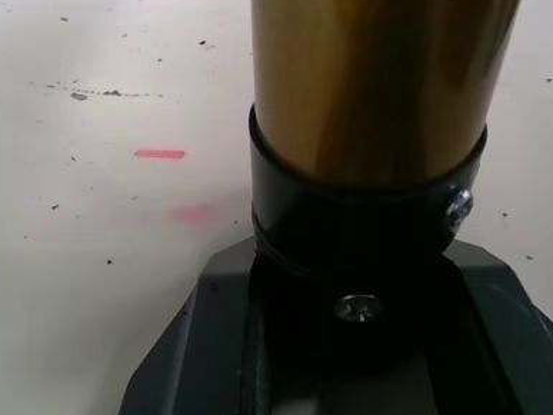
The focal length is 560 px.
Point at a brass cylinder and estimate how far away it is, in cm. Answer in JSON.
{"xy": [377, 106], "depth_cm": 5.7}
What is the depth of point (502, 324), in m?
0.065
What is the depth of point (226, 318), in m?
0.067
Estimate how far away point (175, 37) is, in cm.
15.5
